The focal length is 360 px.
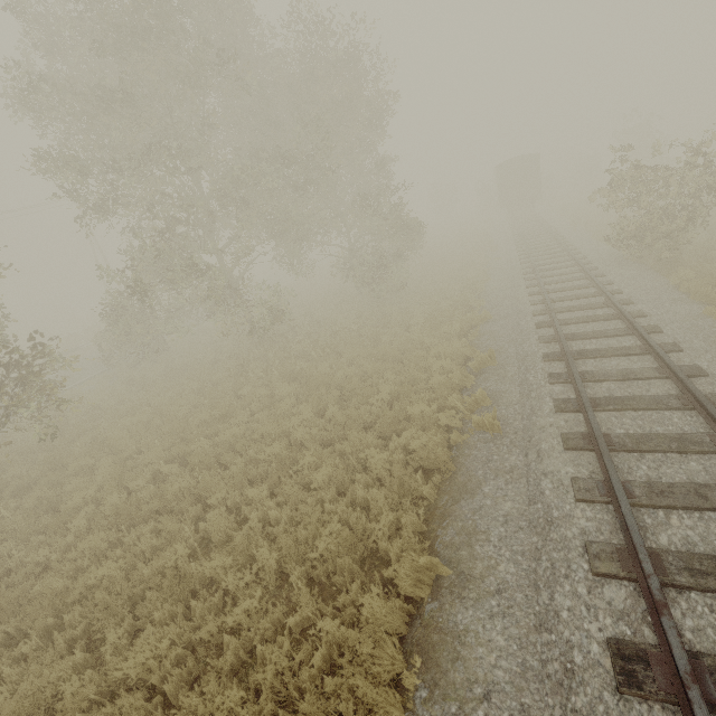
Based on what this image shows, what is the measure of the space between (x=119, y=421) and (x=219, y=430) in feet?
15.1

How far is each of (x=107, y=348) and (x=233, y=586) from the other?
54.8 ft

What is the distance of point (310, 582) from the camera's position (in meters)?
5.41

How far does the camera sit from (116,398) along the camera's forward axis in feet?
48.3

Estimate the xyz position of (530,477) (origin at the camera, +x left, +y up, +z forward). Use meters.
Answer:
(-2.63, -1.81, 5.44)

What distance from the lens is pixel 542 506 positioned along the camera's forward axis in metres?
4.88

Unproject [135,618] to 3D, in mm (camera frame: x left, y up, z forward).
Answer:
(3429, -4016, 5527)

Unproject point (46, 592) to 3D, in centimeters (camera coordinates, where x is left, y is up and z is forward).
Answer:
(493, -371, 566)

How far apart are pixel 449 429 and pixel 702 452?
394cm

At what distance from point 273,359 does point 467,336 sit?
23.0ft

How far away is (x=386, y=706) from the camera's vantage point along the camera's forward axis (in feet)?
11.4

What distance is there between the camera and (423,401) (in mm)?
8633

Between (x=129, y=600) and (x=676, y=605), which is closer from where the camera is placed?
(x=676, y=605)

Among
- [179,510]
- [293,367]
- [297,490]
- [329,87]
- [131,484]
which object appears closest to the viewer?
[297,490]

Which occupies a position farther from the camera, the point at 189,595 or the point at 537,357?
the point at 537,357

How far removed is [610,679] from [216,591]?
521 centimetres

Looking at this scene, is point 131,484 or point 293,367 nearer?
point 131,484

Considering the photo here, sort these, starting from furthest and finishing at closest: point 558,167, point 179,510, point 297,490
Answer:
point 558,167 > point 179,510 > point 297,490

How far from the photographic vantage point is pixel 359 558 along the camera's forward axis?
216 inches

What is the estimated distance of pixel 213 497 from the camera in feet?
23.7

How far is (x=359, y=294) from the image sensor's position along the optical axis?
20.4 m
